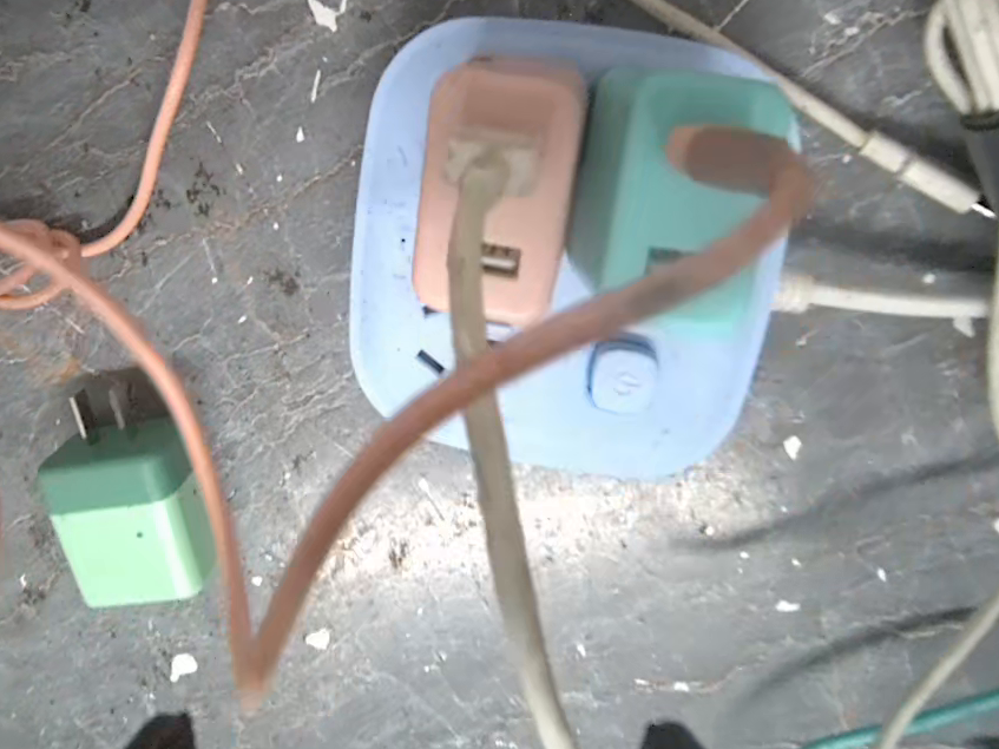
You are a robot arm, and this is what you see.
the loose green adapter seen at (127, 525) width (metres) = 0.042
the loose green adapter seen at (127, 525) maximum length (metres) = 0.068
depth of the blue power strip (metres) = 0.185
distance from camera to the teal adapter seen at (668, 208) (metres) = 0.133
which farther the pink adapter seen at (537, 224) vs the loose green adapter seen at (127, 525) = loose green adapter
